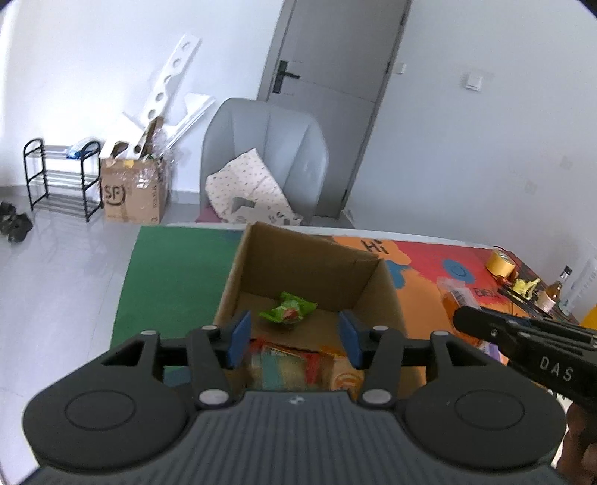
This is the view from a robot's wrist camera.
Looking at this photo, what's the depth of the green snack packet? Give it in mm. 295 mm
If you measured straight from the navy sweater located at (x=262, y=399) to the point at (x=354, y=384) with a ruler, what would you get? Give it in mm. not in view
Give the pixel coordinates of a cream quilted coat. not in view
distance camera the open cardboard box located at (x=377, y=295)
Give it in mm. 294 mm
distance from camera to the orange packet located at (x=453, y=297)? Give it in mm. 180 mm
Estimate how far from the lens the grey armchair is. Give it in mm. 1024 mm
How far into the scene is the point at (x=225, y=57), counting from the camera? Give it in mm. 1399 mm
